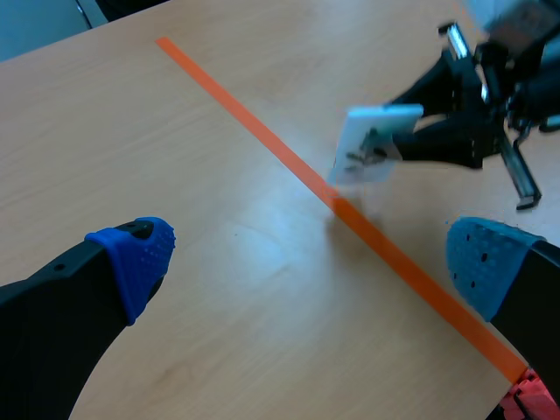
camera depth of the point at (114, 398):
10.1 inches
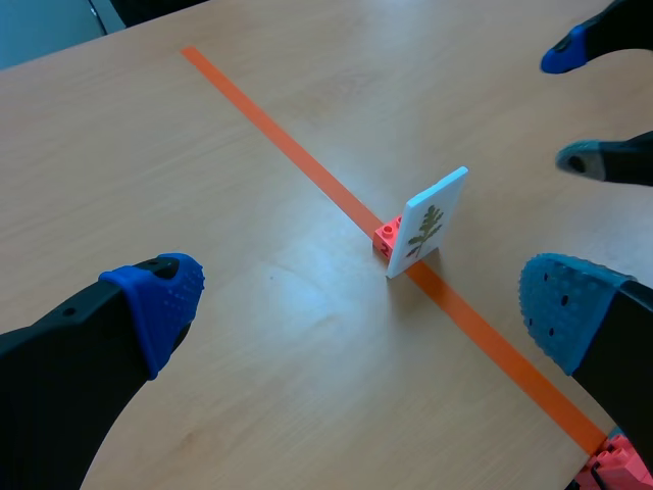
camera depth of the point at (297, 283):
12.7 inches
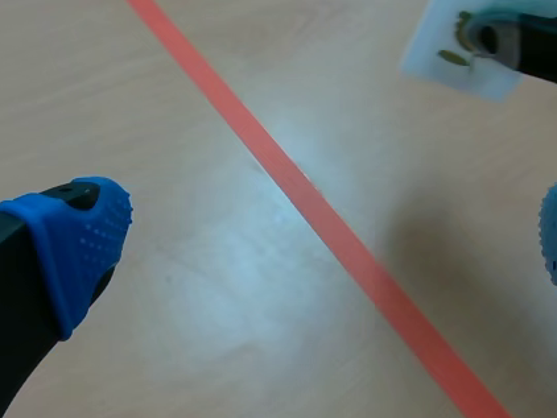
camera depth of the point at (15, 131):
13.6 inches
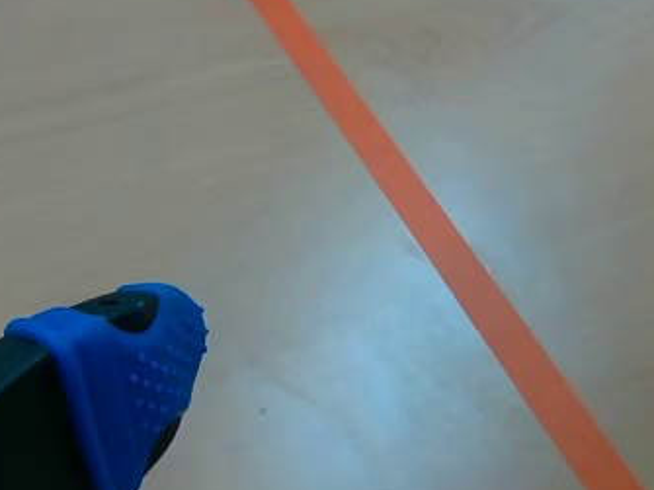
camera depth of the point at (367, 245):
12.7 inches
